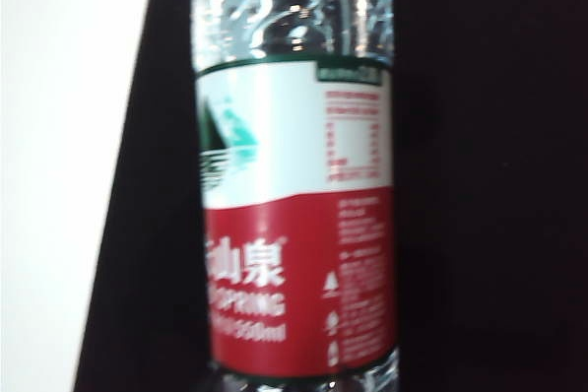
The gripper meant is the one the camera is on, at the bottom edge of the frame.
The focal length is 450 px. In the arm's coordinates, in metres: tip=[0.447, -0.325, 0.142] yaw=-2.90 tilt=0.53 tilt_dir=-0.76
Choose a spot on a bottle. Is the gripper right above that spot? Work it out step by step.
Bottle: pixel (294, 39)
Spot straight below the gripper: (319, 337)
Gap right in the picture ≈ -0.009 m
Gap up in the picture ≈ 0.080 m
Picture right, in the arm's axes = (cos(yaw), sin(yaw)) = (cos(-2.90), sin(-2.90)) = (-0.971, -0.239)
Picture up, in the arm's axes = (-sin(yaw), cos(yaw)) = (0.239, -0.971)
Move = gap right × picture right + gap up × picture up = -0.009 × (-0.971, -0.239) + 0.080 × (0.239, -0.971) = (0.028, -0.076) m
Goal = tip + move = (0.447, -0.325) + (0.028, -0.076) = (0.475, -0.401) m
Distance to move = √(0.028² + (-0.076)²) = 0.081 m
Lined up (within 0.02 m)? 0.081 ≥ 0.02, so no
